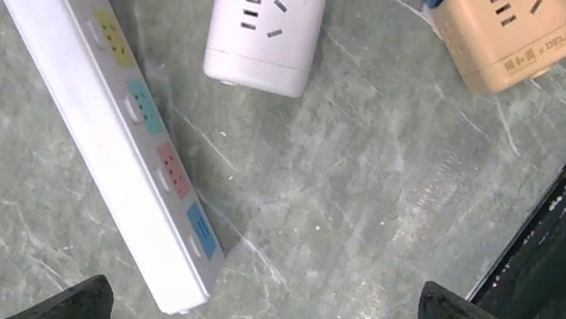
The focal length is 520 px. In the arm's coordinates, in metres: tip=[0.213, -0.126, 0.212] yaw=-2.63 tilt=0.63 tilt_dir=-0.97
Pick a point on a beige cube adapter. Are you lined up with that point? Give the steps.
Beige cube adapter: pixel (511, 27)
Where the gripper would land if it went straight down: (296, 176)
Offset right in the picture ≈ 0.110 m
Offset up in the picture ≈ 0.088 m
Picture right, in the arm's axes = (cos(yaw), sin(yaw)) = (cos(-2.63), sin(-2.63)) = (-0.872, -0.490)
Picture up, in the arm's axes = (-sin(yaw), cos(yaw)) = (0.490, -0.872)
Move = offset right × picture right + offset up × picture up = 0.110 × (-0.872, -0.490) + 0.088 × (0.490, -0.872) = (-0.053, -0.131) m
Goal = tip + move = (0.213, -0.126) + (-0.053, -0.131) = (0.160, -0.257) m
Distance to move = √((-0.053)² + (-0.131)²) = 0.141 m
Lined up (within 0.02 m)? 0.141 ≥ 0.02, so no
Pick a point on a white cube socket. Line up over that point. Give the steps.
White cube socket: pixel (266, 5)
Where the gripper would land if it went straight down: (296, 176)
Offset right in the picture ≈ -0.014 m
Offset up in the picture ≈ 0.098 m
Picture right, in the arm's axes = (cos(yaw), sin(yaw)) = (cos(-2.63), sin(-2.63)) = (-0.872, -0.490)
Picture up, in the arm's axes = (-sin(yaw), cos(yaw)) = (0.490, -0.872)
Move = offset right × picture right + offset up × picture up = -0.014 × (-0.872, -0.490) + 0.098 × (0.490, -0.872) = (0.060, -0.079) m
Goal = tip + move = (0.213, -0.126) + (0.060, -0.079) = (0.273, -0.205) m
Distance to move = √(0.060² + (-0.079)²) = 0.099 m
Lined up already (within 0.02 m)? 0.099 ≥ 0.02, so no
